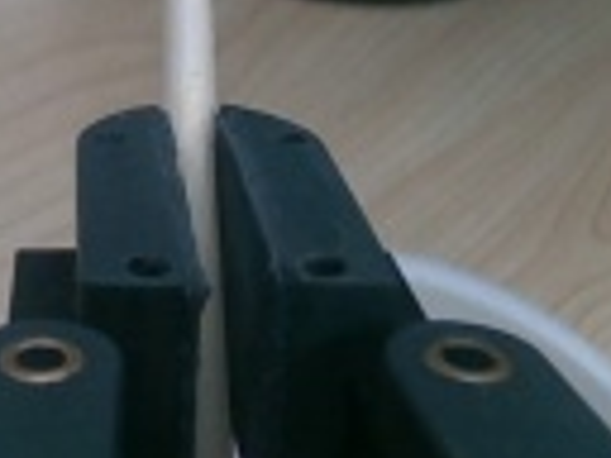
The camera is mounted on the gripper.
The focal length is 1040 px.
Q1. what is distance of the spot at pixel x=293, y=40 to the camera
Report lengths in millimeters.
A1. about 316 mm

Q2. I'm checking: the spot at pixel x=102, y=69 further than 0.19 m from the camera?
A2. yes

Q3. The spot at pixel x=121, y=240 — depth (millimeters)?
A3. about 85 mm

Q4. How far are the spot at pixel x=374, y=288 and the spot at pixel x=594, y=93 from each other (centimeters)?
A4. about 27.8 cm

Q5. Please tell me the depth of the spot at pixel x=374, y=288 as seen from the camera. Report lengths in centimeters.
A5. about 8.2 cm

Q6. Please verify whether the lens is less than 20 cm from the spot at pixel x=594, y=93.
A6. no

